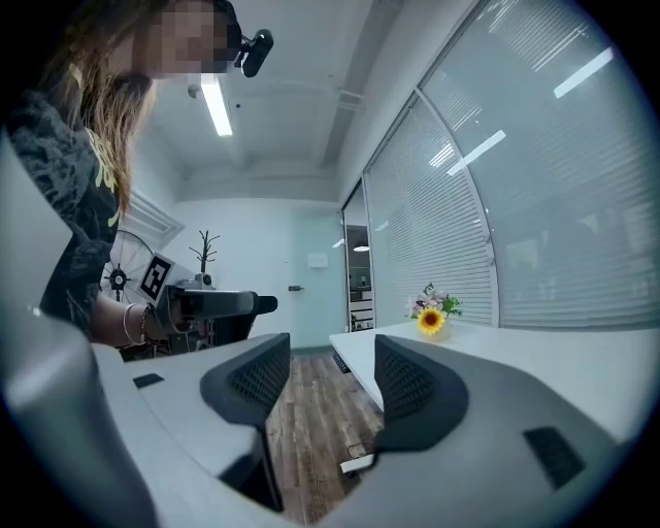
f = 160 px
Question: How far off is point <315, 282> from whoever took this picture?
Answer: 227.8 cm.

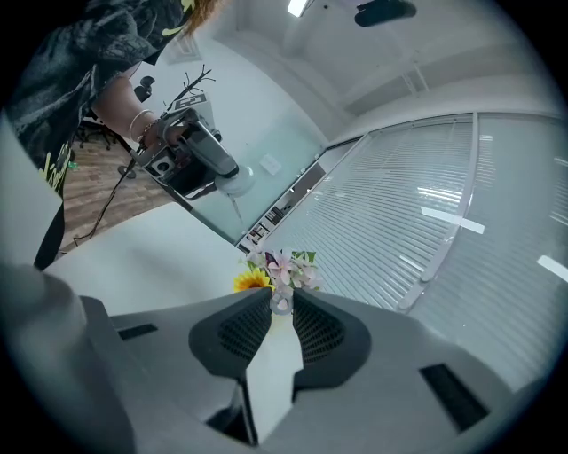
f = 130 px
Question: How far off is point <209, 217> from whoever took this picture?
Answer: 198.1 cm.

